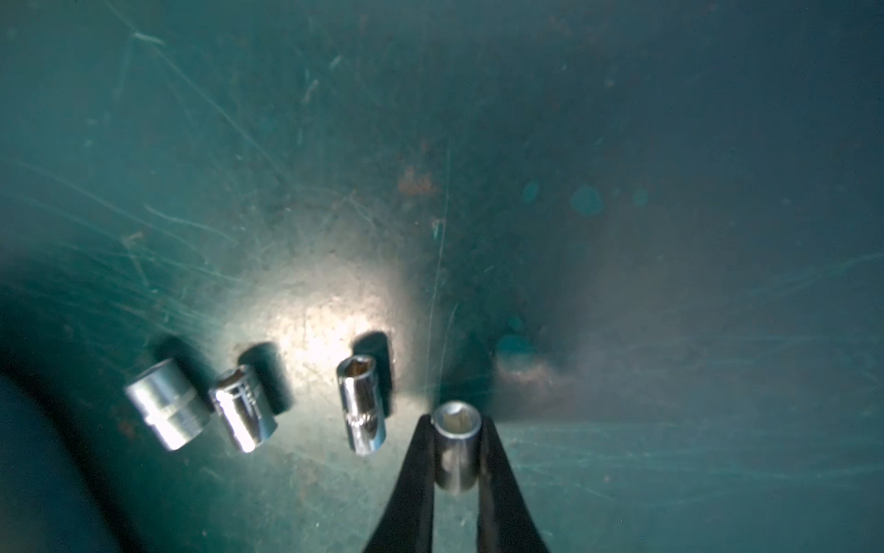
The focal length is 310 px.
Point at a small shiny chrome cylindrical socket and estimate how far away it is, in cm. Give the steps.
Position in the image: (357, 369)
Opposite edges: (343, 408), (382, 401)
Span in pixels = √((382 − 343)² + (408 − 401)²) = 40 px
Real span ≈ 1.1 cm
Distance from the camera = focal length × real span ÷ span in pixels = 310 × 1.1 ÷ 40 = 8.5 cm
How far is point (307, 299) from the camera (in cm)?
9.0
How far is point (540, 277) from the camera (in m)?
0.085
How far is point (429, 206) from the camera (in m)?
0.081
